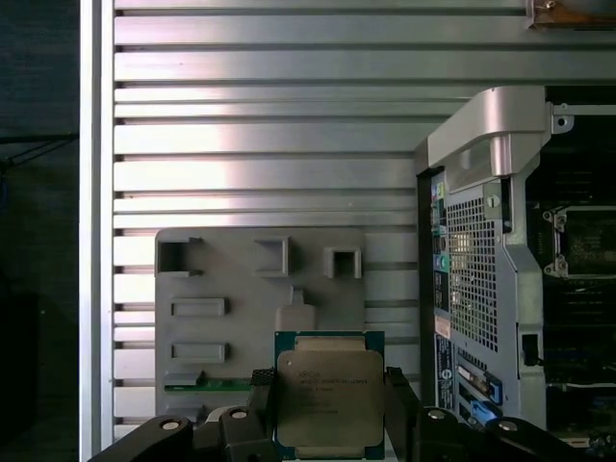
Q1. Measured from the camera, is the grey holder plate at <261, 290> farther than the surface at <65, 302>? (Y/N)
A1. N

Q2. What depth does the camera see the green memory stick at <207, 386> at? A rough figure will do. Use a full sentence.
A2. The distance from the camera to the green memory stick at <207, 386> is 38 centimetres.

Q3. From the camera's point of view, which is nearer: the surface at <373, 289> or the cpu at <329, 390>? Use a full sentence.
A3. Measured from the camera, the closer of the surface at <373, 289> and the cpu at <329, 390> is the cpu at <329, 390>.

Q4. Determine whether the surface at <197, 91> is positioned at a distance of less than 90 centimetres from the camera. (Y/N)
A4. Y

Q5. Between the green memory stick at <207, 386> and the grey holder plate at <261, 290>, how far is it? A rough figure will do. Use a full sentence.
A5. The actual distance between the grey holder plate at <261, 290> and the green memory stick at <207, 386> is close to 11 centimetres.

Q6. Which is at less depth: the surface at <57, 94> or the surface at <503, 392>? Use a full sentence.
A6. Of the surface at <503, 392> and the surface at <57, 94>, the one nearer the lens is the surface at <503, 392>.

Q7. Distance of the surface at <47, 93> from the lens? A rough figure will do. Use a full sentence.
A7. From the look of it, the surface at <47, 93> is 127 centimetres from the camera.

